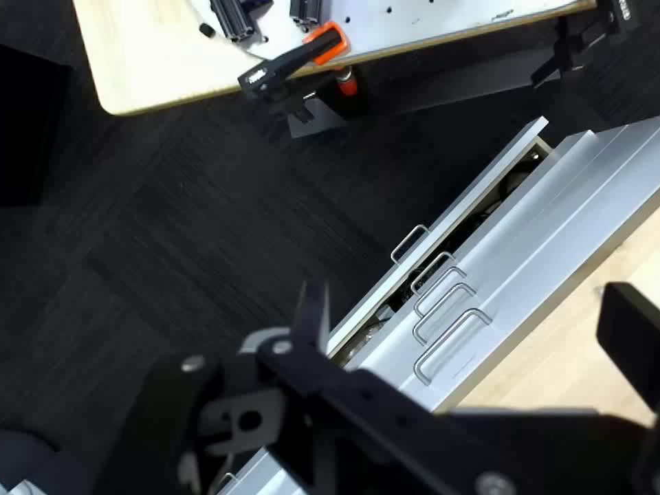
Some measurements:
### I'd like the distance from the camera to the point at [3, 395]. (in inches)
Close to 62.0 in.

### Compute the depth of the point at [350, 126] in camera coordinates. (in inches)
I'd estimate 51.2 in.

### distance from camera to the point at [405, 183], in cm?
Around 129.2 cm.

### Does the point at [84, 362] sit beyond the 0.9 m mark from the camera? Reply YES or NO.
YES

